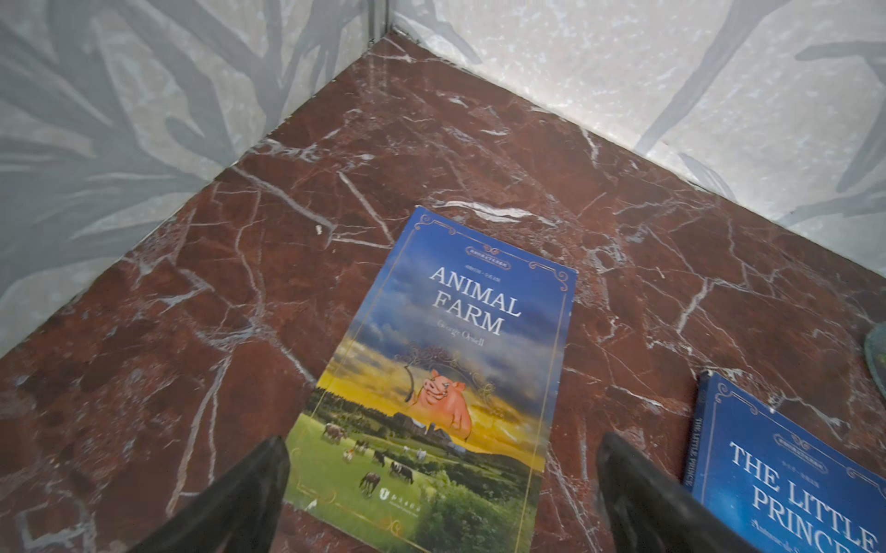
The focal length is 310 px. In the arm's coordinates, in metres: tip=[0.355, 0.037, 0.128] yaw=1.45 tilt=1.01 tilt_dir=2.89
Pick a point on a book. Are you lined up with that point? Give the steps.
Book: at (416, 442)
Going straight down, the gripper lands at: (405, 458)
Offset right in the picture ≈ 0.006 m
Offset up in the picture ≈ 0.008 m
Picture right, in the arm's axes = (cos(yaw), sin(yaw)) = (cos(1.45), sin(1.45)) = (0.121, 0.993)
Picture up, in the arm's axes = (-sin(yaw), cos(yaw)) = (-0.993, 0.121)
Move = offset right * picture right + offset up * picture up = 0.006 * (0.121, 0.993) + 0.008 * (-0.993, 0.121) = (-0.007, 0.007) m
New position = tip + move = (0.355, 0.037) + (-0.007, 0.007) = (0.348, 0.044) m
Distance to move = sqrt((-0.007)^2 + 0.007^2) = 0.010 m
Lined up (within 0.02 m)? 0.010 < 0.02, so yes
